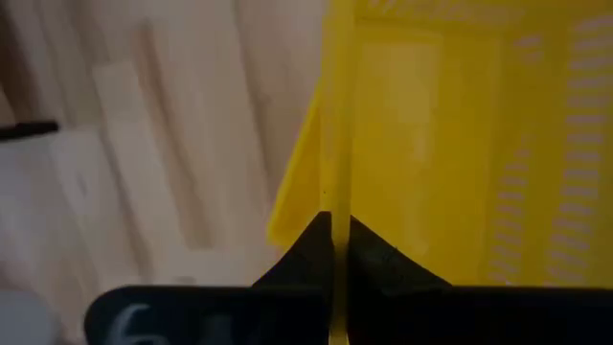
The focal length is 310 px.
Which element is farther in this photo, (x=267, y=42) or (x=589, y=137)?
(x=267, y=42)

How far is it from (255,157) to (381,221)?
0.12 m

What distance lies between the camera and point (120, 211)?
300 mm

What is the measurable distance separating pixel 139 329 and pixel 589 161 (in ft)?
0.77

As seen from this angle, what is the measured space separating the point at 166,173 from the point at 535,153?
291mm

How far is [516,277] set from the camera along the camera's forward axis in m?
0.21

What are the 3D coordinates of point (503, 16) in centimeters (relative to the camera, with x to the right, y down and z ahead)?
(12.0, -9.8, 18.9)

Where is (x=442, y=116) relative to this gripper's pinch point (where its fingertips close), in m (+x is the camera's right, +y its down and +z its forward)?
(0.078, -0.058, 0.095)

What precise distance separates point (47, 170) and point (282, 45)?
256 mm

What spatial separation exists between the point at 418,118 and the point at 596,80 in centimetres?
9.8

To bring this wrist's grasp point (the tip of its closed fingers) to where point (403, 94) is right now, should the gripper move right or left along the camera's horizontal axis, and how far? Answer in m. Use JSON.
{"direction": "right", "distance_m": 0.050}

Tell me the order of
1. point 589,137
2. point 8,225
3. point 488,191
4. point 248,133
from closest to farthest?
point 589,137 → point 488,191 → point 248,133 → point 8,225

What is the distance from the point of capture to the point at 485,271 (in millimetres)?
230

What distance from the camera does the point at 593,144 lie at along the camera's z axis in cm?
17.8

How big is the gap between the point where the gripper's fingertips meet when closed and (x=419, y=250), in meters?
0.14

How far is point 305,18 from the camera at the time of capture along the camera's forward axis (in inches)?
9.21

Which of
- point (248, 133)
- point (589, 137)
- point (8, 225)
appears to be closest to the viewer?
point (589, 137)

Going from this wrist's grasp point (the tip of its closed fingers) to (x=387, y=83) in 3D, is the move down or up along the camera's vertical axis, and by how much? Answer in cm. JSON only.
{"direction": "up", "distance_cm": 7.6}

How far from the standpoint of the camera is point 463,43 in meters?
0.20

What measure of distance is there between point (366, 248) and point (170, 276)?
11.78 inches

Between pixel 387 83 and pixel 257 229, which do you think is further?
pixel 257 229

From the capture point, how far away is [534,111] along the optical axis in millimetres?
198

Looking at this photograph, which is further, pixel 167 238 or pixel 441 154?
pixel 167 238

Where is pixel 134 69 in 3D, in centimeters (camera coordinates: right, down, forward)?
(-14.7, -8.9, 25.9)

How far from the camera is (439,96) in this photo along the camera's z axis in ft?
0.66

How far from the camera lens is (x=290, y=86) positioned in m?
0.25

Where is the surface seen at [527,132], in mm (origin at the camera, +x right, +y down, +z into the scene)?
(144, -28, 202)
